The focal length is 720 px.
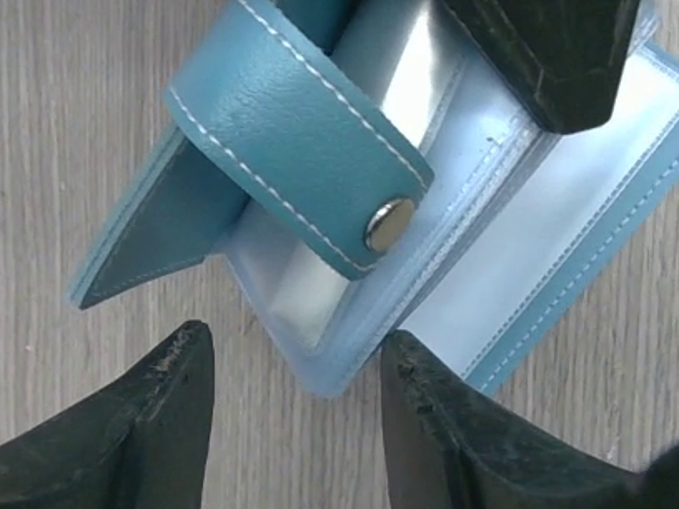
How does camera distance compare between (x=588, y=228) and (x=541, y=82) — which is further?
(x=588, y=228)

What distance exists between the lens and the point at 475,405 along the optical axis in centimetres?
10.0

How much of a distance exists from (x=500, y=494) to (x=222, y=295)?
0.539 ft

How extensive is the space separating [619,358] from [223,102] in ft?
0.438

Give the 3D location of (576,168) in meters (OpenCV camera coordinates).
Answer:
(0.044, -0.016, 0.137)

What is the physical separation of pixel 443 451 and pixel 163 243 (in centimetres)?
6.7

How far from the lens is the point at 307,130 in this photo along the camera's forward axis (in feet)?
0.328

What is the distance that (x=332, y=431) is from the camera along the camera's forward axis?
21.3 cm

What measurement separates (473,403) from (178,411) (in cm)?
4.2

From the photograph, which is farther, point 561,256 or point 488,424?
point 561,256

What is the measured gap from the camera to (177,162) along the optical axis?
0.113m

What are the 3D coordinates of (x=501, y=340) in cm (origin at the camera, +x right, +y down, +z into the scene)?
(3.2, 1.7, 14.3)

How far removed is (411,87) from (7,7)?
0.181m

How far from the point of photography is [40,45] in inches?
9.27

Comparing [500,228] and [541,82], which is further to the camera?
[500,228]

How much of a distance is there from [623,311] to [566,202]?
0.061m

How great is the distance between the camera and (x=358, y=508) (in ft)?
0.695

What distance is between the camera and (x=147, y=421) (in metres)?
0.090

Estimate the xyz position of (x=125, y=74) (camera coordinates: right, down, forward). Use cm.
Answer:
(-6.8, -5.8, 22.6)

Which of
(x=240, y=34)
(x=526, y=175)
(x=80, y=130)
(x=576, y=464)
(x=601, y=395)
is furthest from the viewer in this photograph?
(x=80, y=130)

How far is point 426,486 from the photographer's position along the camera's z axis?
91mm

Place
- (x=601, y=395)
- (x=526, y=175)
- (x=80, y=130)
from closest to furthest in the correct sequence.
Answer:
(x=526, y=175) → (x=601, y=395) → (x=80, y=130)

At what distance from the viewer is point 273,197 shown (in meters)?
0.102
